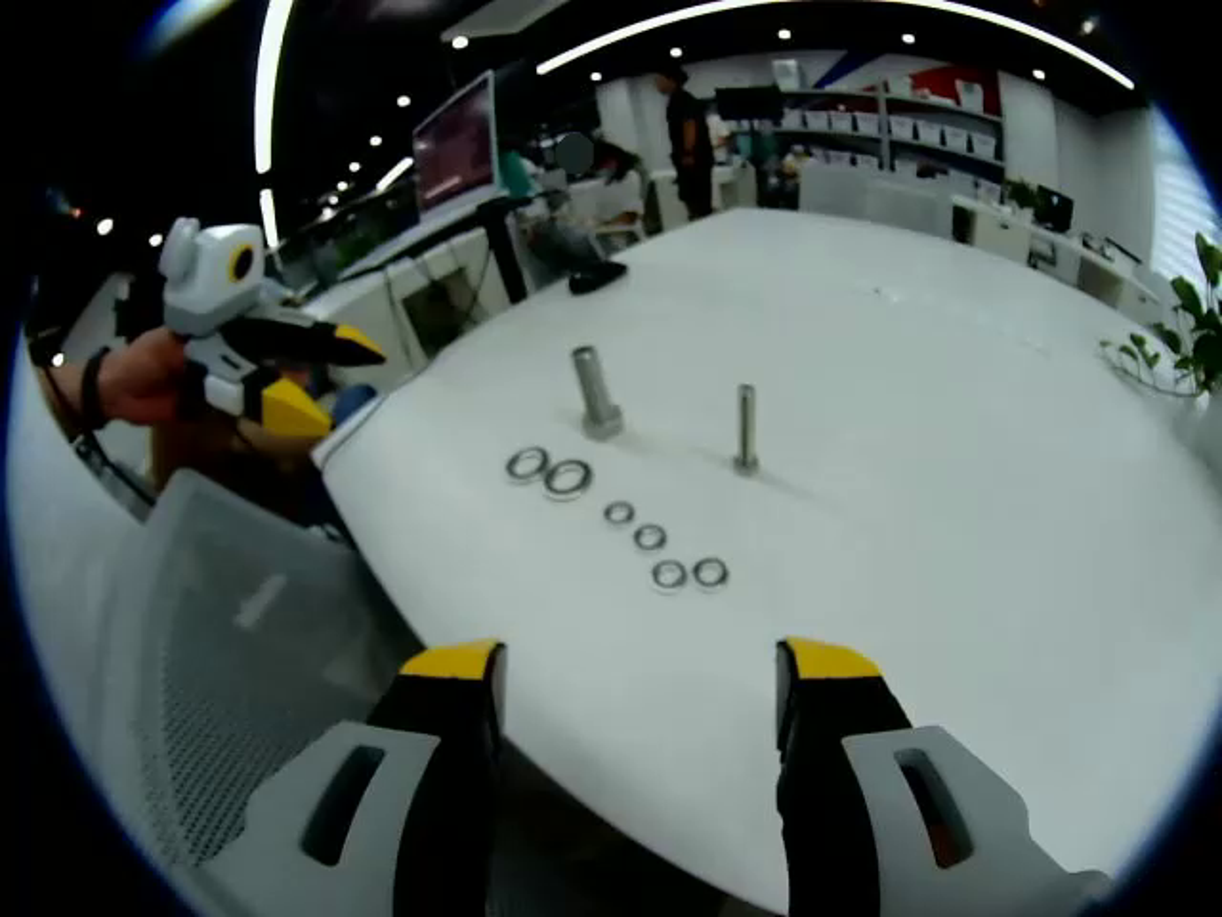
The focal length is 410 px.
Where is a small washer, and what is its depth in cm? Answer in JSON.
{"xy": [562, 491], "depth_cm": 26.4}
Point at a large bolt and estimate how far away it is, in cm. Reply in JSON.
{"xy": [604, 419], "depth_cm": 30.4}
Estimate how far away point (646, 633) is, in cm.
18.7
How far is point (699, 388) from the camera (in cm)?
31.3
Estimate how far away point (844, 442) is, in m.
0.245
